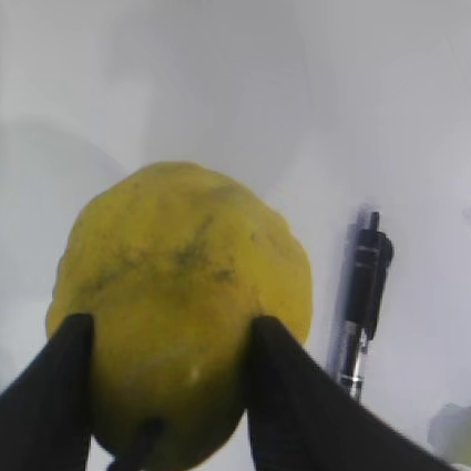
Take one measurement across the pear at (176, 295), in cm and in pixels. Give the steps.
Actual span ≈ 6.4 cm
Edge pixels: (126, 179), (234, 428)
Apparent span = sqrt((234 - 126)^2 + (428 - 179)^2) = 271 px
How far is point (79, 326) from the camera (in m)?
0.111
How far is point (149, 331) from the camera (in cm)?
10.0
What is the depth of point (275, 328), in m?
0.110
